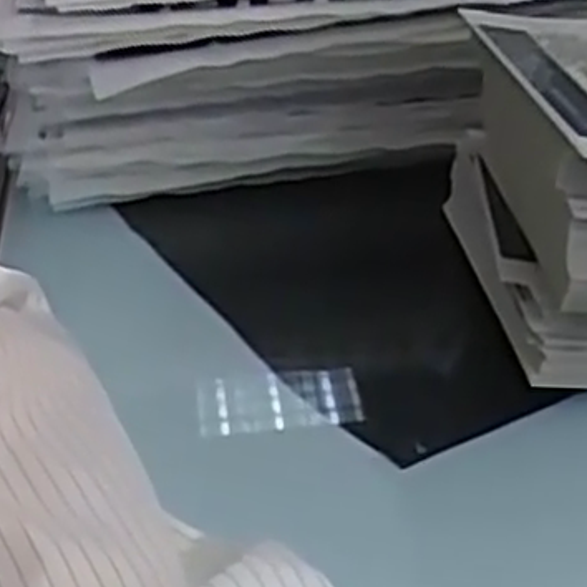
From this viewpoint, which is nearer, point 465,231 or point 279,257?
point 465,231

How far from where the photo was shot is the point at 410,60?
19.83 inches

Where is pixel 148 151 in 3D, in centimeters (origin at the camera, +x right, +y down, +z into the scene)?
(-6.6, -6.4, 51.7)

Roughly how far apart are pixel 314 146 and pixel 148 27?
0.326 ft

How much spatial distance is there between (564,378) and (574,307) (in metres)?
0.032

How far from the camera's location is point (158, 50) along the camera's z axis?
478mm

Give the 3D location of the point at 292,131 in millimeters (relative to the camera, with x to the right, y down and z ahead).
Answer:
(-1, -74, 530)

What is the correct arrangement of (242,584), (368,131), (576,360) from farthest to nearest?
(368,131)
(576,360)
(242,584)

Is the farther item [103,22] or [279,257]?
[279,257]

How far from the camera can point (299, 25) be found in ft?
1.576

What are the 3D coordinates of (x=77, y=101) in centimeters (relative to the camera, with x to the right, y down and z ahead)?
(-9.5, -8.4, 49.8)

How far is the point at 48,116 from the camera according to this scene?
510mm

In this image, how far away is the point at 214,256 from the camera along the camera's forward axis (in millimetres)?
542

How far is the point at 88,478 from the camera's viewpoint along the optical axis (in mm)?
294

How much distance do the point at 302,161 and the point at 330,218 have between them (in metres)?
0.029

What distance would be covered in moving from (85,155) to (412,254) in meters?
0.158

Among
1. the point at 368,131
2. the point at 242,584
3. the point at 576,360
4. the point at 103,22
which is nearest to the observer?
the point at 242,584

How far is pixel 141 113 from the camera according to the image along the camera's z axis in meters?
0.501

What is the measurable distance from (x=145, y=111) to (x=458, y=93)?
0.463ft

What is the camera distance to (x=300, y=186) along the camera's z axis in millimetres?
537

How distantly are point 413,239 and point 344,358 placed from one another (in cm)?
6.9

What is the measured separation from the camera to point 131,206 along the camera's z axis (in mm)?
521

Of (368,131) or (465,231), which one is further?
(368,131)
